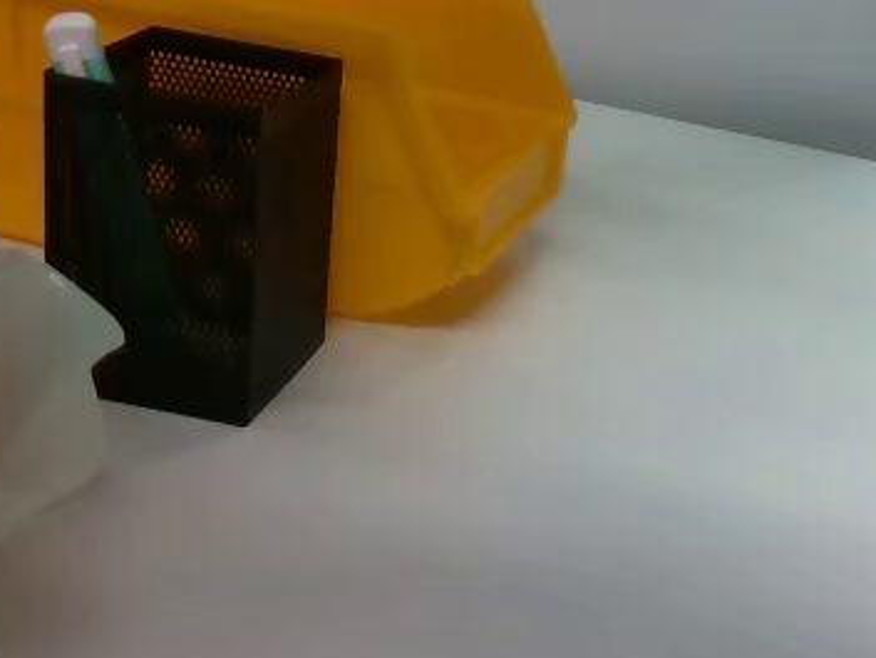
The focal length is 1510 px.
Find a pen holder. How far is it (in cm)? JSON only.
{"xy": [187, 162], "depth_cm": 46.5}
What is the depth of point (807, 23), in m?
0.883
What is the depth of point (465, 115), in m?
0.656
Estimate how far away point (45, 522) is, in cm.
43.2
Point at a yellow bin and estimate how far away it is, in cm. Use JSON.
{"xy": [457, 112], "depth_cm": 65.6}
